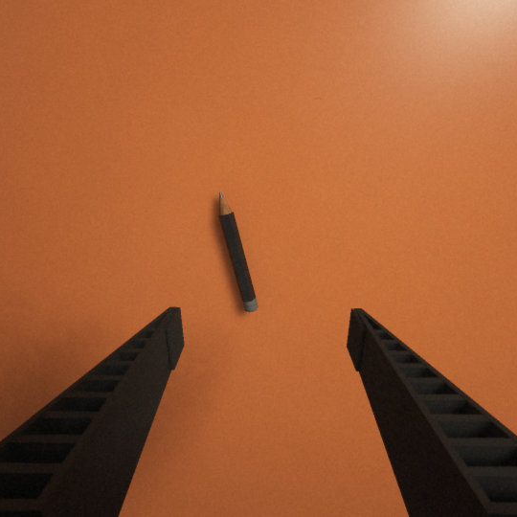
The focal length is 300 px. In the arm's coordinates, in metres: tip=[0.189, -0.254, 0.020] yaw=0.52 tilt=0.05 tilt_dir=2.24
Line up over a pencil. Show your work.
Pencil: pixel (236, 256)
Spot straight below the gripper: (267, 252)
Offset right in the image ≈ -0.021 m
Offset up in the image ≈ 0.000 m
Image right, in the arm's axes = (cos(yaw), sin(yaw)) = (cos(0.52), sin(0.52)) = (0.868, 0.497)
Image up, in the arm's axes = (-sin(yaw), cos(yaw)) = (-0.497, 0.868)
Move = offset right × image right + offset up × image up = -0.021 × (0.868, 0.497) + 0.000 × (-0.497, 0.868) = (-0.018, -0.010) m
Target = tip + move = (0.189, -0.254) + (-0.018, -0.010) = (0.171, -0.264) m
Length of the move = √((-0.018)² + (-0.010)²) = 0.021 m
Lined up before moving (within 0.02 m)? 0.021 ≥ 0.02, so no
